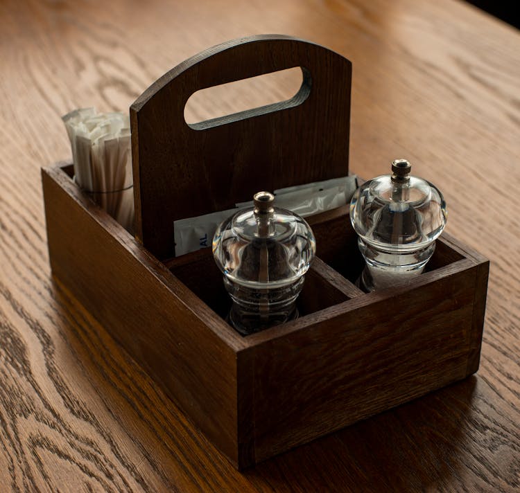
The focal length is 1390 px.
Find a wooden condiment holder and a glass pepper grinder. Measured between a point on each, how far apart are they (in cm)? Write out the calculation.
Wooden condiment holder: at (191, 296), depth ~ 74.0 cm
Glass pepper grinder: at (263, 262), depth ~ 72.9 cm
Offset across the image ~ 4.2 cm
Depth offset = 74.0 - 72.9 = 1.1 cm
Distance = sqrt(offset across the image**2 + depth offset**2) = sqrt(4.2**2 + 1.1**2) = 4.3 cm
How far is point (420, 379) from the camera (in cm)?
78.0
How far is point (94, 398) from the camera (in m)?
0.79
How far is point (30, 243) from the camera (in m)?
0.93
